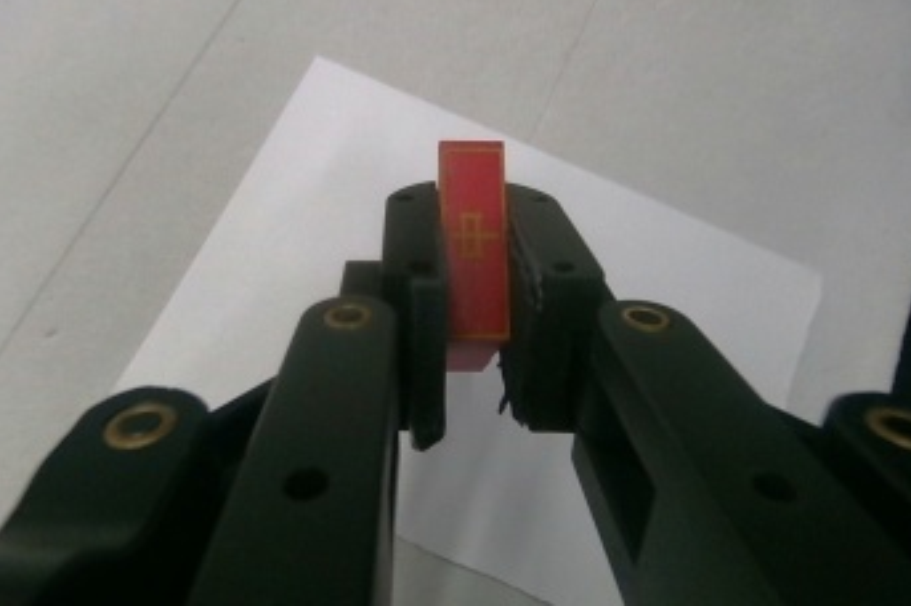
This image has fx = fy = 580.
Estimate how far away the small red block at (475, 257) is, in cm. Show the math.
Actual span ≈ 4.3 cm
Edges: (469, 143), (481, 369)
Span in pixels = √((481 − 469)² + (369 − 143)²) = 226 px
Distance from the camera = focal length × actual span / span in pixels = 580 × 4.3 / 226 = 11.0 cm
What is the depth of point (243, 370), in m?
0.14
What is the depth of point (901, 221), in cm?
15.5
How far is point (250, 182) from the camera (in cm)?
14.9
